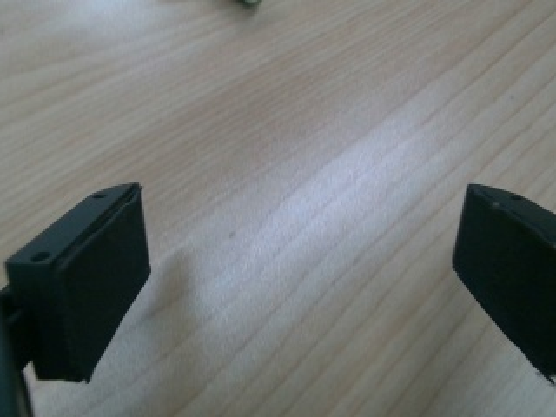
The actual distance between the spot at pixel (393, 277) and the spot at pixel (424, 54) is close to 9 centimeters.
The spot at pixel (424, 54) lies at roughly 15 centimeters from the camera.
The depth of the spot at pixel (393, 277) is 12 centimeters.
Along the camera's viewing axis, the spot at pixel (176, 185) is 13 centimeters out.
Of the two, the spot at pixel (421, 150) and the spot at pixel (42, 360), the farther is the spot at pixel (421, 150).
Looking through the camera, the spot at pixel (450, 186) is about 13 centimeters away.
